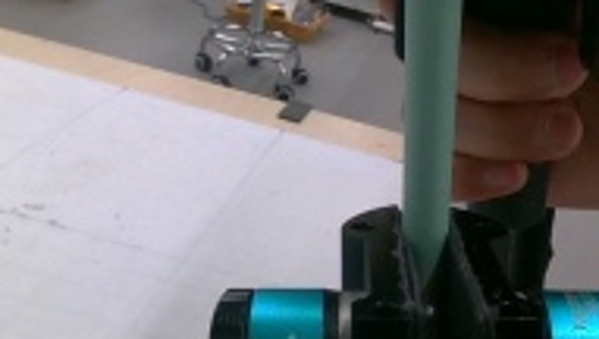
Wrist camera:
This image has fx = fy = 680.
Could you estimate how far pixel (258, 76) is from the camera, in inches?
95.7 in.
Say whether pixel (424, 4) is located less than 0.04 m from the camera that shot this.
No.
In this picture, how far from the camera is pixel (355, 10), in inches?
131.8 in.
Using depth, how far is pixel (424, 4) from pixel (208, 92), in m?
0.524 m.
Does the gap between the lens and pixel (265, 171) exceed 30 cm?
Yes.
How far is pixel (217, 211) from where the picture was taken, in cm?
40.0 cm.
